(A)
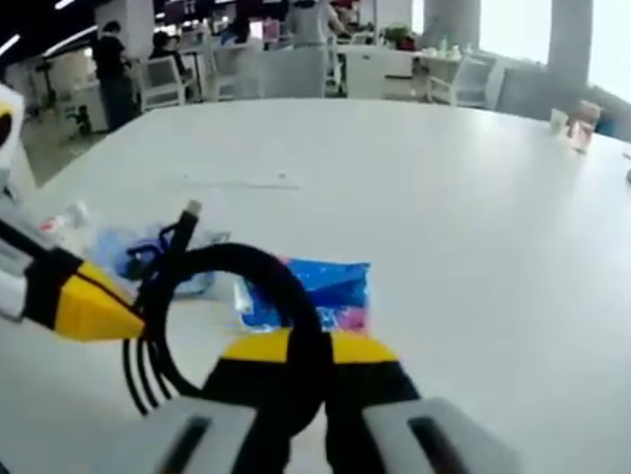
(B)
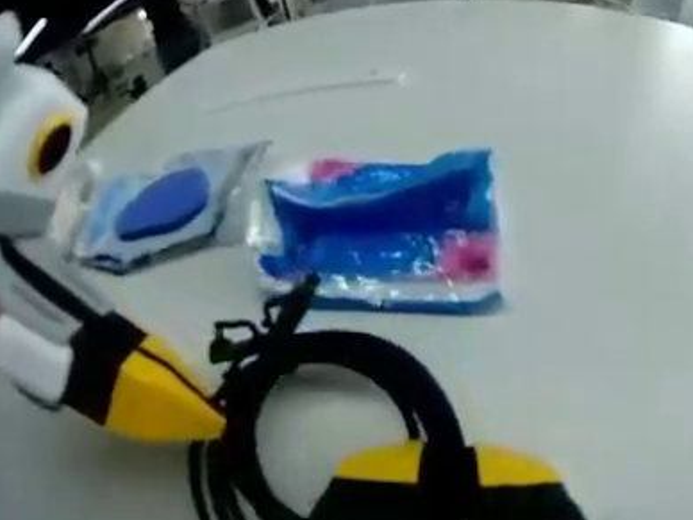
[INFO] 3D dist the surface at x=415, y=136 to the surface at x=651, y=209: 18 centimeters.
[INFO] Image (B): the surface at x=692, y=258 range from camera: 14 centimeters.
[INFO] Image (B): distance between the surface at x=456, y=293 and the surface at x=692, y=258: 14 centimeters.
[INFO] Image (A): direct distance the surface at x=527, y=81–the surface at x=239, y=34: 286 centimeters.
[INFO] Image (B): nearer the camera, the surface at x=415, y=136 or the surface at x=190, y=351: The surface at x=190, y=351.
